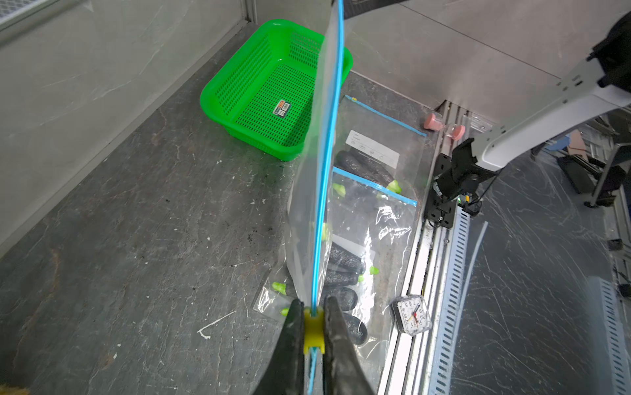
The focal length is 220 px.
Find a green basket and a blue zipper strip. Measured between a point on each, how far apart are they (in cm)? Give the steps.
Green basket: pixel (268, 74), depth ≈ 64.9 cm
Blue zipper strip: pixel (353, 99), depth ≈ 66.9 cm
Difference across the image ≈ 26.2 cm
Depth difference = 66.9 - 64.9 = 2.0 cm
Straight-line distance = √(difference across the image² + depth difference²) = √(26.2² + 2.0²) = 26.3 cm
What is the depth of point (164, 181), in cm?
48.6
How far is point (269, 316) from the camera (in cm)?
41.0
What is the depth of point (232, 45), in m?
0.701
